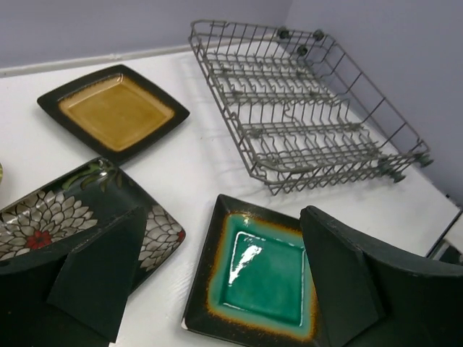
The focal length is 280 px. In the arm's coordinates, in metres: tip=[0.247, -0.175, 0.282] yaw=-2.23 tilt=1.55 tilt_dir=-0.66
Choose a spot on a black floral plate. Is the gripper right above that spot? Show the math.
Black floral plate: at (97, 191)
Going straight down, the gripper lands at: (169, 318)
Offset right in the picture ≈ -0.129 m
Offset up in the picture ≈ 0.162 m
Picture right, in the arm's axes = (cos(yaw), sin(yaw)) = (cos(-2.23), sin(-2.23)) = (-0.612, -0.790)
Picture up, in the arm's axes = (-sin(yaw), cos(yaw)) = (0.790, -0.612)
Move = offset right × picture right + offset up × picture up = -0.129 × (-0.612, -0.790) + 0.162 × (0.790, -0.612) = (0.207, 0.003) m
New position = tip + move = (0.247, -0.175) + (0.207, 0.003) = (0.454, -0.172) m
Distance to move = √(0.207² + 0.003²) = 0.207 m
Lined up (within 0.02 m)? 0.207 ≥ 0.02, so no
